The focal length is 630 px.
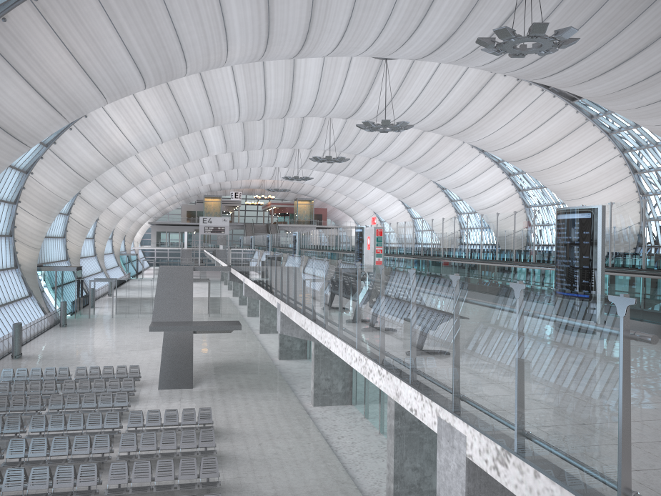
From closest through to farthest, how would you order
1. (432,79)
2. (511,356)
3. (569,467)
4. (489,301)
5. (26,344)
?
(569,467) < (511,356) < (489,301) < (26,344) < (432,79)

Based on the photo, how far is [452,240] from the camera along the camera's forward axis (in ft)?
66.9

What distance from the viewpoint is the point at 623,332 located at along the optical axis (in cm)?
295

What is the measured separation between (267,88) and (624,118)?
2617cm

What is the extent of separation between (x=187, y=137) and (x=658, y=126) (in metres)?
41.5

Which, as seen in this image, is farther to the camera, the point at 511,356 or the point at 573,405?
the point at 511,356

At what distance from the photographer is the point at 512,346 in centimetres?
396

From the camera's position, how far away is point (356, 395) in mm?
24683

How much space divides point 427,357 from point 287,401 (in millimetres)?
20602

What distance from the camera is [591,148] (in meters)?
50.8

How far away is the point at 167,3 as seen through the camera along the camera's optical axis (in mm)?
25887

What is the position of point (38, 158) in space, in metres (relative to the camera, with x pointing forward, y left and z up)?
(42.09, 19.32, 5.93)

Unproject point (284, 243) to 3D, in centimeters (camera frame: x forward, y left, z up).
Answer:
(5781, 423, 43)

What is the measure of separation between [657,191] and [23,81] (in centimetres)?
4636

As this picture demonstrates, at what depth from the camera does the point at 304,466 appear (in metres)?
17.9

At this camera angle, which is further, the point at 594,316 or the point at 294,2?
the point at 294,2

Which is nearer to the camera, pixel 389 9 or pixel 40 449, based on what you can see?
pixel 40 449

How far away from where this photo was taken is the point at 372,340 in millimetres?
7019

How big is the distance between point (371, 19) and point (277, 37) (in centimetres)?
462

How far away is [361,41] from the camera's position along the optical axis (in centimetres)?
3266

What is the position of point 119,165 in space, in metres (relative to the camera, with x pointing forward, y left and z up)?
(61.29, 20.32, 7.96)

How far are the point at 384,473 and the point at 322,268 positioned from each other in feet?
32.9

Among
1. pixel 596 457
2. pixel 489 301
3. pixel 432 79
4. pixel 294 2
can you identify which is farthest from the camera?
pixel 432 79
